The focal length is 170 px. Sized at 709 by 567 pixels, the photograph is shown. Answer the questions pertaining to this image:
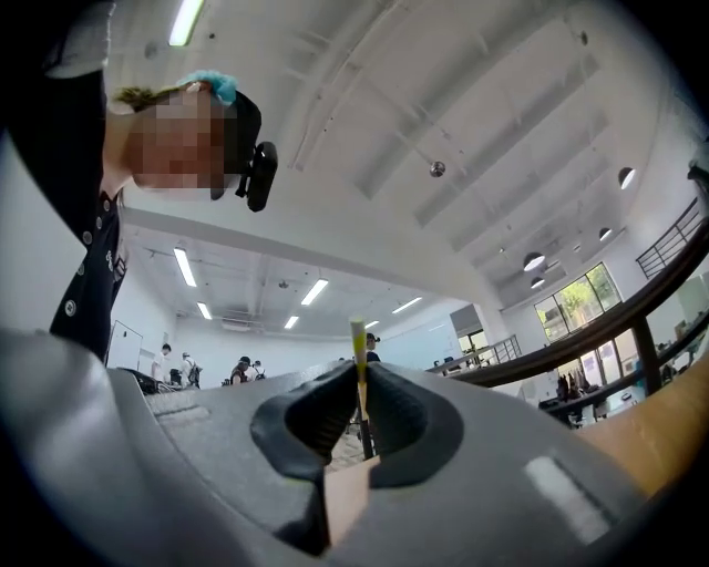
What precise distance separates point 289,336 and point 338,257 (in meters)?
5.562

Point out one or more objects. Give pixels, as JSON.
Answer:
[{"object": "straw", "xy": [359, 338]}]

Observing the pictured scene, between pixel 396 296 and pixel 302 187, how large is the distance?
169.80 inches

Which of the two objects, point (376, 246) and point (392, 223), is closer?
point (376, 246)

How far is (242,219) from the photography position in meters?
1.204

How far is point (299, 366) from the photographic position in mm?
5661

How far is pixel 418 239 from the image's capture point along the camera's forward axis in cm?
299.2

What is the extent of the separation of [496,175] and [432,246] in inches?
78.56

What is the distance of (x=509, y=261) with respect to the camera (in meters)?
4.270

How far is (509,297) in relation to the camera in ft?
14.814

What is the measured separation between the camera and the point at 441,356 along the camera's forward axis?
448.8cm

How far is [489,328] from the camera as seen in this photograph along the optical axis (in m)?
3.928

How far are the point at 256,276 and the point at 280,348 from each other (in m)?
3.232

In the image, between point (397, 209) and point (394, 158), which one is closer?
point (394, 158)

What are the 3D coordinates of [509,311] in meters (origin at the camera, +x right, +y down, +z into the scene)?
(5.136, 1.108, 4.600)

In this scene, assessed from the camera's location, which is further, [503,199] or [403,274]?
[503,199]

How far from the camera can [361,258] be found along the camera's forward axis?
1868mm

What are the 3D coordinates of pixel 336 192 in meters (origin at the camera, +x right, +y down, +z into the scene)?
(-0.316, -1.225, 2.201)
